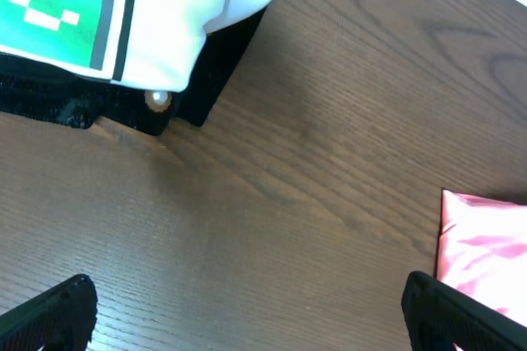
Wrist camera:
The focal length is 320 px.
[request] If you push the green tag located at (43, 25) sideways from its left side, as seen from the camera, does it move toward the gripper or away from the gripper?
[reply] toward the gripper
[request] From the wrist camera's view, which side of the green tag located at (43, 25) faces toward the gripper: left or right?
[reply] right
